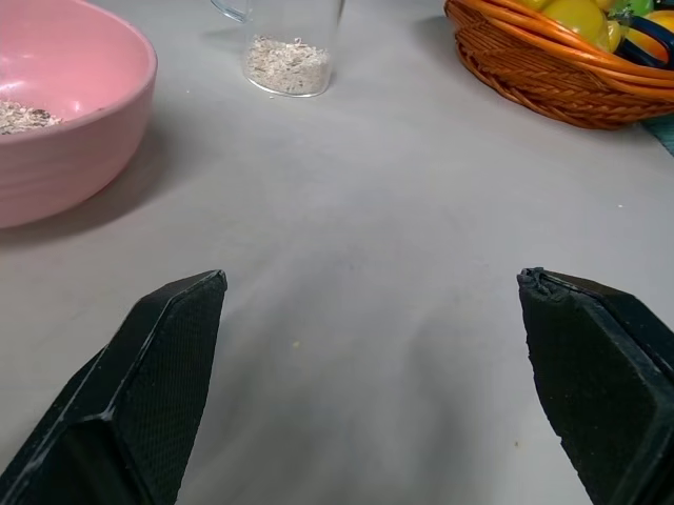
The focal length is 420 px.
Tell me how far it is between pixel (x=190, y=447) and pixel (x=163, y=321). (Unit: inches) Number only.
0.9
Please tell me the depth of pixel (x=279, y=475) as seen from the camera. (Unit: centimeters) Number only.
11.8
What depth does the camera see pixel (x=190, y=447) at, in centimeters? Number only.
7.4
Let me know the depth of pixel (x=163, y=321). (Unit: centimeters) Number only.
7.1
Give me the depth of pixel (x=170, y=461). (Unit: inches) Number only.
2.7
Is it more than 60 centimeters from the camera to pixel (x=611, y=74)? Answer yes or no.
no
